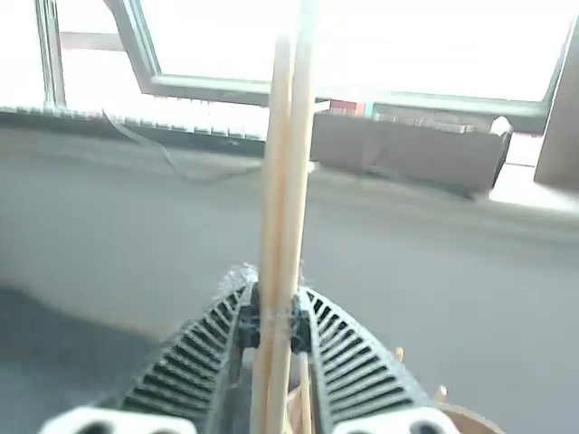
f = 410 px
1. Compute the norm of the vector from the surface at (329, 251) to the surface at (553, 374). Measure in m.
0.26
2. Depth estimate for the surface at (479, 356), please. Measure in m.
0.44
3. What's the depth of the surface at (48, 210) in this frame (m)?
0.60
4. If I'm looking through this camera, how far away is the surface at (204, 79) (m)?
0.81
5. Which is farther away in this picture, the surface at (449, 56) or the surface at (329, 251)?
surface at (449, 56)
